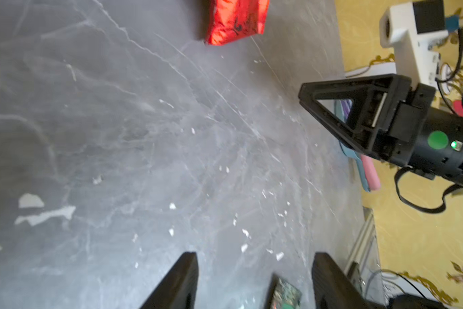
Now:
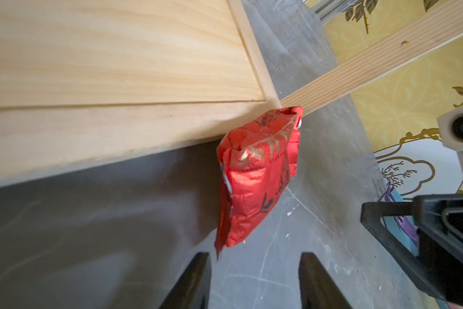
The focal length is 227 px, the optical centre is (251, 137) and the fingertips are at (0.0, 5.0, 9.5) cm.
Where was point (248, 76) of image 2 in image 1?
out of view
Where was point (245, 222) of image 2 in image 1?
[222, 31]
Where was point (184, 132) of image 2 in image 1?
out of view
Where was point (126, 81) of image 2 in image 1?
out of view
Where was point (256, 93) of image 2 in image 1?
out of view
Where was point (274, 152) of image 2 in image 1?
out of view
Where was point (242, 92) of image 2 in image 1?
out of view
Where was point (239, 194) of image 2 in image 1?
[220, 8]
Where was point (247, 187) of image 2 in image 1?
[225, 5]
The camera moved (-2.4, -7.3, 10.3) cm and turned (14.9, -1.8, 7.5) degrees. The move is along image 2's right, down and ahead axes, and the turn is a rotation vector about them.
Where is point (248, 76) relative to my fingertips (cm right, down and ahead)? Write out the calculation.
In image 1: out of view, so can't triangulate
Depth by eye ~ 17.5 cm
Right of the camera ~ -0.2 cm
Down from the camera ~ -4.4 cm
Offset = (right, down, depth) - fingertips = (-0.2, -4.4, 17.5) - (0.0, 5.0, 9.5) = (-0.2, -9.4, 8.0) cm
Between the fingers? no
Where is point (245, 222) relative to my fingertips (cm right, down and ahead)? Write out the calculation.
In image 1: (222, 31)
Lens distortion: small, but non-square pixels can throw off triangulation
Depth by eye ~ 11.4 cm
Right of the camera ~ -0.3 cm
Down from the camera ~ 4.0 cm
Offset = (right, down, depth) - fingertips = (-0.3, 4.0, 11.4) - (0.0, 5.0, 9.5) = (-0.3, -1.0, 1.9) cm
Between the fingers? no
